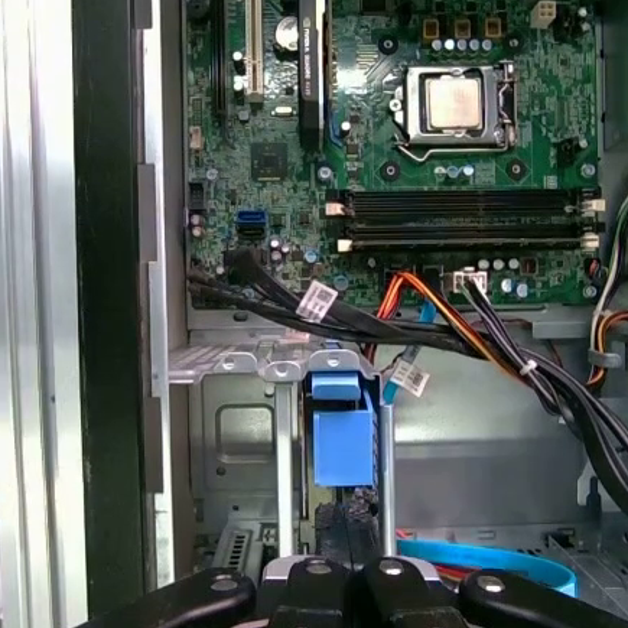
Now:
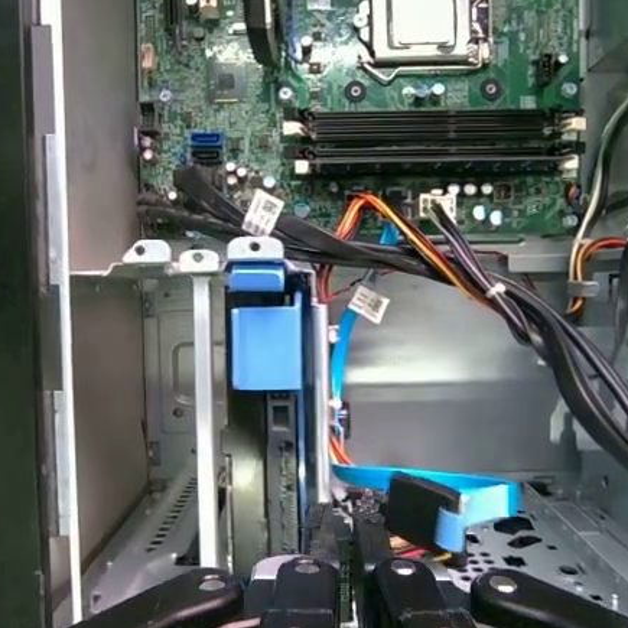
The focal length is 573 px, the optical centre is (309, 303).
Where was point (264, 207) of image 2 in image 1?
[319, 295]
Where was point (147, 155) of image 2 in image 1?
[196, 232]
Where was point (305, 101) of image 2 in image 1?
[343, 181]
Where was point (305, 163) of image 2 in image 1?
[347, 243]
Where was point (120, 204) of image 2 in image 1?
[175, 282]
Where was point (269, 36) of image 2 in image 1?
[319, 132]
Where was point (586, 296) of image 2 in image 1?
[608, 367]
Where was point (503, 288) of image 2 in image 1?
[534, 364]
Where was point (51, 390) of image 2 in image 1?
[152, 492]
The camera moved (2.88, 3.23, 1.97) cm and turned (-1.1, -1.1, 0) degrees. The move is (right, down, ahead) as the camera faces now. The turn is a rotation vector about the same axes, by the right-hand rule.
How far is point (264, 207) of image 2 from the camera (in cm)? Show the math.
Same point in image 1: (319, 295)
Lens distortion: small
With the camera's turn undone = (319, 295) rotated by (1.1, 1.1, 0) degrees = (330, 284)
Disparity in y = 284 − 207 = 77 px
Pixels from centre = 284 − 303 = -19 px
Depth = (focal length × move down − pixels from centre × move ahead) ÷ disparity = (573 × 3.23 − (-19) × 1.97) ÷ 77 = (1850.79 − (-37.43)) ÷ 77 = 1888.22 ÷ 77 = 24.5 cm
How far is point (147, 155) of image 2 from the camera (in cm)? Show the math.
Same point in image 1: (196, 232)
Lens distortion: small
With the camera's turn undone = (196, 232) rotated by (1.1, 1.1, 0) degrees = (207, 221)
Disparity in y = 221 − 155 = 66 px
Pixels from centre = 221 − 303 = -82 px
Depth = (focal length × move down − pixels from centre × move ahead) ÷ disparity = (573 × 3.23 − (-82) × 1.97) ÷ 66 = (1850.79 − (-161.54)) ÷ 66 = 2012.33 ÷ 66 = 30.5 cm
